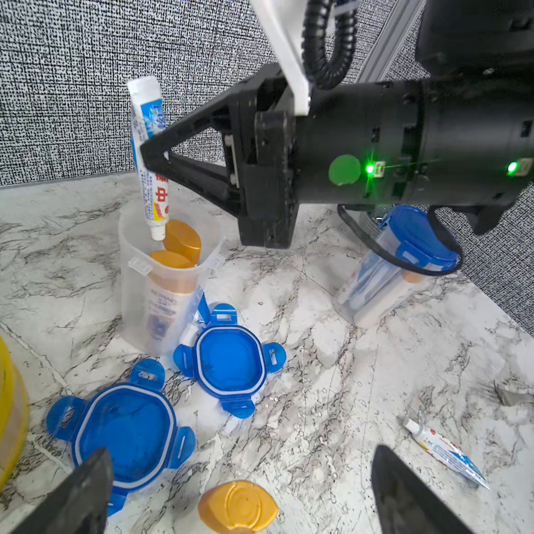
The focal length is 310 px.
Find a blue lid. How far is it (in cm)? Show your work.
Location: (128, 419)
Opposite edges: (100, 391), (159, 474)
Size in pixels = √((159 − 100)² + (474 − 391)²) = 102 px
Real size ≈ 8.3 cm
Distance = focal length × real size / size in pixels = 310 × 8.3 / 102 = 25.2 cm
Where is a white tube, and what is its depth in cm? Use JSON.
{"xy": [149, 121], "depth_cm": 17.8}
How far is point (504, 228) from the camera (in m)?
0.604
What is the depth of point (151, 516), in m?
0.244
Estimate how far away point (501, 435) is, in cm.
40.0
